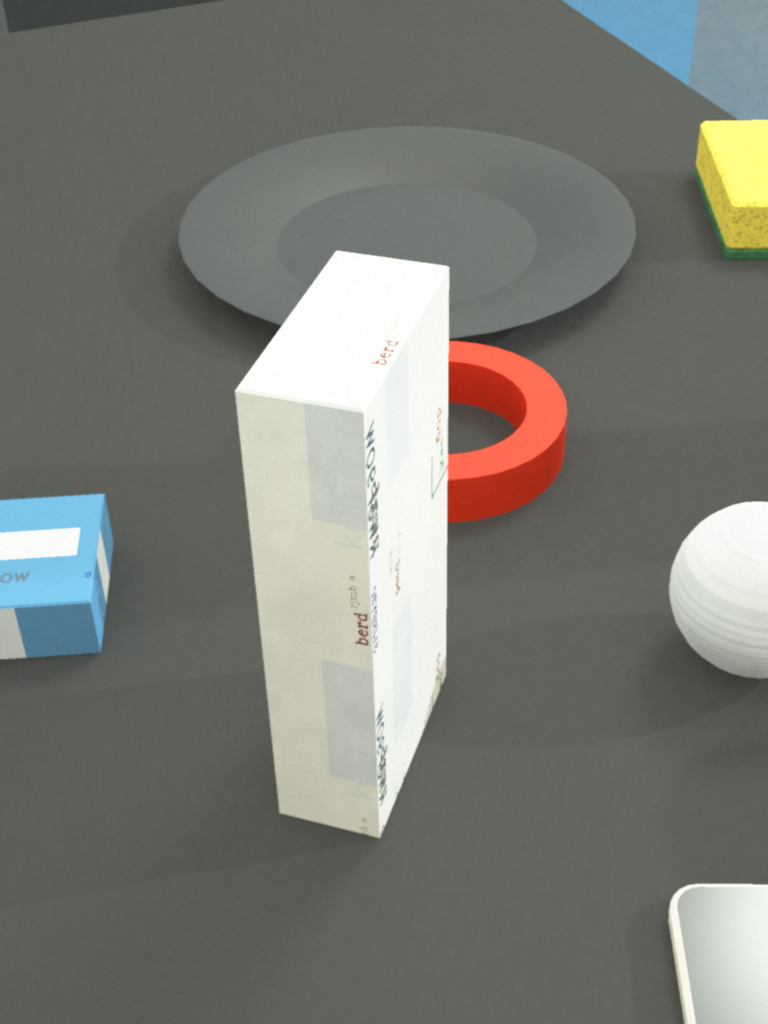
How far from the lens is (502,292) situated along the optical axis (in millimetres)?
766

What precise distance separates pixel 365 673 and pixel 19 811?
15.0 cm

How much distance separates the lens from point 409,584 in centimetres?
46.2

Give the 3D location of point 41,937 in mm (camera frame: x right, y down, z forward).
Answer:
(-112, 139, 460)

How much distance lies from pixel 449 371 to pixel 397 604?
0.836ft

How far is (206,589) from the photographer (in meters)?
0.592

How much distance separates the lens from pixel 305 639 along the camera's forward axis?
437 mm

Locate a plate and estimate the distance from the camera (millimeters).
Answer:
(414, 206), 853 millimeters

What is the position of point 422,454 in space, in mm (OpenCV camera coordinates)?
(12, -18, 447)

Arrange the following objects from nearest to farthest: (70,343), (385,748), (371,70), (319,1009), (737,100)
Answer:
(319,1009) < (385,748) < (70,343) < (371,70) < (737,100)

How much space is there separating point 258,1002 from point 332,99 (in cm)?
71.0

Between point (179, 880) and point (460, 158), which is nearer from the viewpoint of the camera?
point (179, 880)

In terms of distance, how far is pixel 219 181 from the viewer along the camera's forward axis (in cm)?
85.6

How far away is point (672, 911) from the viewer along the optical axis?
17.88 inches

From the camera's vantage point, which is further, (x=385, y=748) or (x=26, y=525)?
(x=26, y=525)

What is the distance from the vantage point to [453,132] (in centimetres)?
90.5

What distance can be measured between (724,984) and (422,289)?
0.232 meters

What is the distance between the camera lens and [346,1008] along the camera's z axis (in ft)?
1.436
